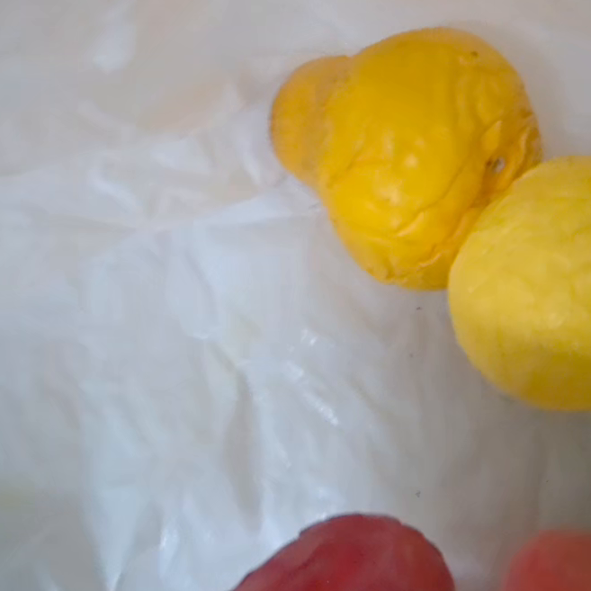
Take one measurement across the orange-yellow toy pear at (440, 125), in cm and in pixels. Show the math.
True span: about 5.8 cm
Edge pixels: (327, 211), (515, 69)
Span in the image = sqrt((515 - 327)^2 + (211 - 69)^2) = 236 px
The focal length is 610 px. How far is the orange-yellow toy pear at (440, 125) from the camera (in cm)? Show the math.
Depth = focal length * true span / span in the image = 610 * 5.8 / 236 = 15.0 cm
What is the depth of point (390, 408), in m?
0.186
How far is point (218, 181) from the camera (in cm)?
21.8
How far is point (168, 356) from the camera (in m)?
0.204
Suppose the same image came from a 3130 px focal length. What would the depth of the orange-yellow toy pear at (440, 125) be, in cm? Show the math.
Depth = focal length * true span / span in the image = 3130 * 5.8 / 236 = 76.9 cm
